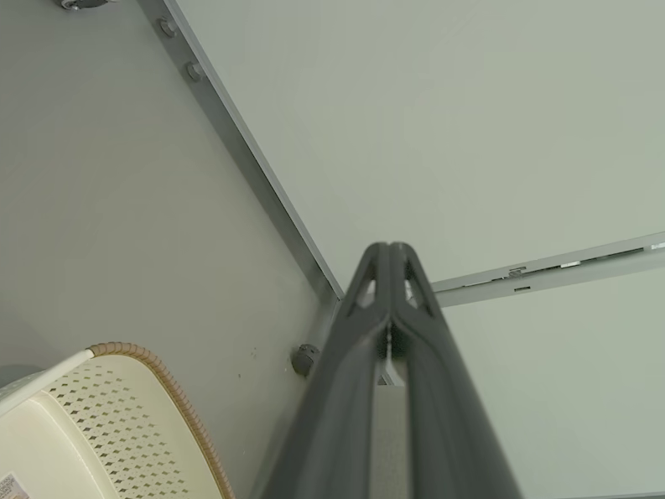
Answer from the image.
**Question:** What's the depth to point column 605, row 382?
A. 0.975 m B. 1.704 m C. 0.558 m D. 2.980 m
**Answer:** A. 0.975 m

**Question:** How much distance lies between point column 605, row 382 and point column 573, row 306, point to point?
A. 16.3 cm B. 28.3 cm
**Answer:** B. 28.3 cm

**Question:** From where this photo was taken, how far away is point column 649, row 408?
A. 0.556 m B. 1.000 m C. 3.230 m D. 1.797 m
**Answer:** B. 1.000 m

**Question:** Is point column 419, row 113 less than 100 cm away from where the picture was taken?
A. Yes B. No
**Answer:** A. Yes

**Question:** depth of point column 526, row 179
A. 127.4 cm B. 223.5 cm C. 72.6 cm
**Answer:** C. 72.6 cm

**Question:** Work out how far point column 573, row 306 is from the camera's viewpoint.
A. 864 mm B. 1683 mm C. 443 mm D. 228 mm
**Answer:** A. 864 mm

